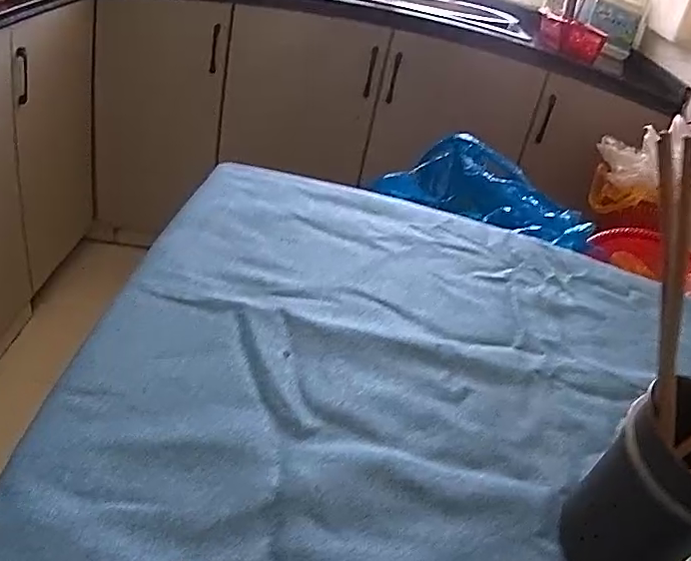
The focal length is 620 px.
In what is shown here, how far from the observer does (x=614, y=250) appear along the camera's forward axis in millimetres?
963

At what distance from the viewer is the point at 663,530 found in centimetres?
24.4

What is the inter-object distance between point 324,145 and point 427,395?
1203mm

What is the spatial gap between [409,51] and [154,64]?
611 mm

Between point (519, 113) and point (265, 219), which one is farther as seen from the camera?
point (519, 113)

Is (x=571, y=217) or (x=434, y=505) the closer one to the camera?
(x=434, y=505)

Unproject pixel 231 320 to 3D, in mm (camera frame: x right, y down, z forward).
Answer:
(-75, 25, 399)

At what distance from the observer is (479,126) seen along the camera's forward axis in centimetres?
142.6

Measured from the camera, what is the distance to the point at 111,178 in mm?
1615

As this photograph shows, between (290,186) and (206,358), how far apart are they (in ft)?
0.837

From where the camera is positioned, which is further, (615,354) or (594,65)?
(594,65)

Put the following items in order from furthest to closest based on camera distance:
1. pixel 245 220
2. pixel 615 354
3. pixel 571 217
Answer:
pixel 571 217
pixel 245 220
pixel 615 354

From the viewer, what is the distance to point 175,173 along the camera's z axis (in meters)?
1.591

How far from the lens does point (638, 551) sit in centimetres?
25.7

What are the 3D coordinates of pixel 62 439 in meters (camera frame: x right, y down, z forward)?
(-0.149, 0.077, 0.290)

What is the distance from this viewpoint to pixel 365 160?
59.50 inches

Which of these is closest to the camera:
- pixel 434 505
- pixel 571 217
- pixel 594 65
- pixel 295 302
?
pixel 434 505

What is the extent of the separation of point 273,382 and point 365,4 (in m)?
1.196

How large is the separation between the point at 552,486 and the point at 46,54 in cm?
131.7

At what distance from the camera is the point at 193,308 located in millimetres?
400

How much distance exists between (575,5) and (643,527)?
1.770 meters

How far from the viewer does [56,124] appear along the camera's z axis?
1.324 metres

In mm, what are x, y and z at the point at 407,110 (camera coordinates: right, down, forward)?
(146, -413, 1431)
